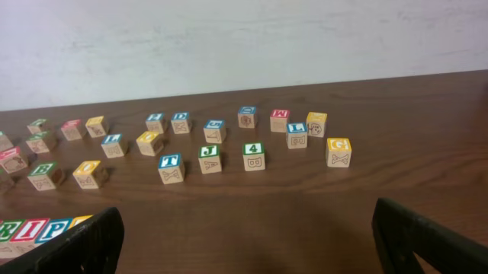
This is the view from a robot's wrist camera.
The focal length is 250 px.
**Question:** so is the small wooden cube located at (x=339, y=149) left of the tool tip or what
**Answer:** Nope.

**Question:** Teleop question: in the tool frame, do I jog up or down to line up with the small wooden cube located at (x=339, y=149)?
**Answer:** Down.

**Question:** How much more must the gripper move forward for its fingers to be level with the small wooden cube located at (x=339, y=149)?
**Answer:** 0.229 m.

